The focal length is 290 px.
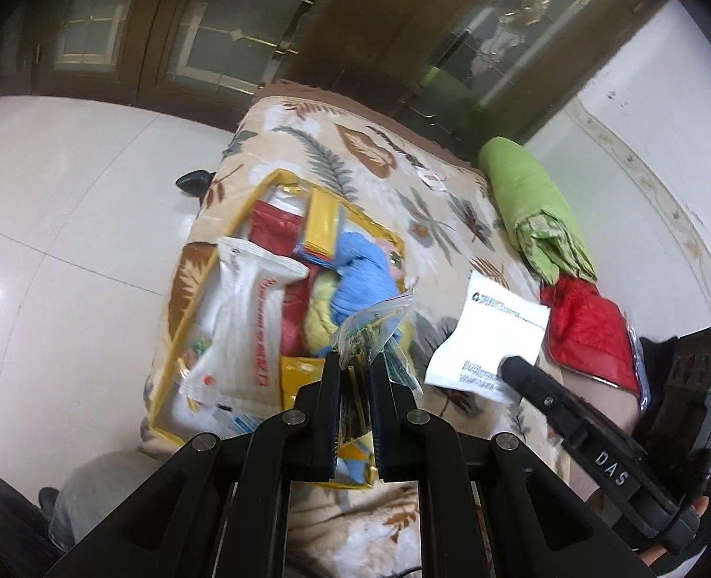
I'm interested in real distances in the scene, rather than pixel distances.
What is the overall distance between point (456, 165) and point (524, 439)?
0.720m

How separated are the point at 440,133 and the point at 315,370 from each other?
1.198 m

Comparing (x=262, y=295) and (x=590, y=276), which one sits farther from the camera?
(x=590, y=276)

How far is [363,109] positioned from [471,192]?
0.355m

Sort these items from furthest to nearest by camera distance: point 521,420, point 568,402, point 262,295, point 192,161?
point 192,161 → point 521,420 → point 262,295 → point 568,402

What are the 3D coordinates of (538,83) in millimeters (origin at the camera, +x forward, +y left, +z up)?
(793, -752, 848)

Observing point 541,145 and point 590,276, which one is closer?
point 590,276

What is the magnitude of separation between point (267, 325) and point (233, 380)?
0.047 metres

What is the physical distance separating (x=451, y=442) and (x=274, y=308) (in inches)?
6.71

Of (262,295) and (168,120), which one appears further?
(168,120)

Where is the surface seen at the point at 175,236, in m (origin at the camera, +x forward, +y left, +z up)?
(0.682, 0.495, 0.147)

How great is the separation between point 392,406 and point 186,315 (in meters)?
0.170

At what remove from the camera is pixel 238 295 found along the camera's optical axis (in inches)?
7.46

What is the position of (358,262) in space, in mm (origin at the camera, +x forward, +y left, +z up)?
(239, -2, 22)

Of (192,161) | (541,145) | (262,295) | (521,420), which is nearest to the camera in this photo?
(262,295)

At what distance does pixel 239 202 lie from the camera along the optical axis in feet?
1.054

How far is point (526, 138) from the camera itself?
1017 millimetres

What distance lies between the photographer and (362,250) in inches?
9.83

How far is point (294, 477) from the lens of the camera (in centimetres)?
6.5

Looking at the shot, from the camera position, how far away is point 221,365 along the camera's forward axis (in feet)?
0.577

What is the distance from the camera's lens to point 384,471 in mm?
65

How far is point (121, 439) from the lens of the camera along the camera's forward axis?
0.403 metres

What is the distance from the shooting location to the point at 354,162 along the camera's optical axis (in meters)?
0.468
